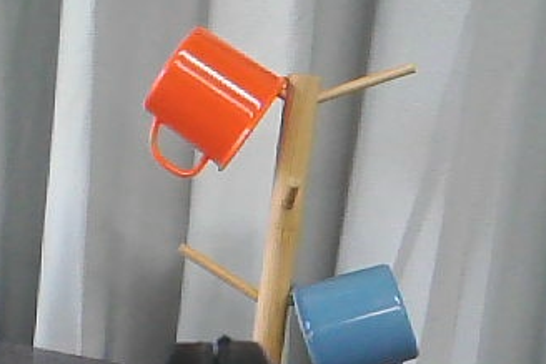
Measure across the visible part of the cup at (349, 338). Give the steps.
True size ~ 6.8 cm
Opposite edges: (308, 352), (408, 319)
Apparent size = sqrt((408 - 308)**2 + (352 - 319)**2) = 105 px
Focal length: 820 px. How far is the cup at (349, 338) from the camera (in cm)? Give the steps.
Depth = focal length * true size / apparent size = 820 * 6.8 / 105 = 53.1 cm
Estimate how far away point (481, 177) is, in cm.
65.0
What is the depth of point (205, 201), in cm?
71.7
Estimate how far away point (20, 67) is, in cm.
76.0
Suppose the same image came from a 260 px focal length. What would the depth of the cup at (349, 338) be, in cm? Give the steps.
Depth = focal length * true size / apparent size = 260 * 6.8 / 105 = 16.8 cm
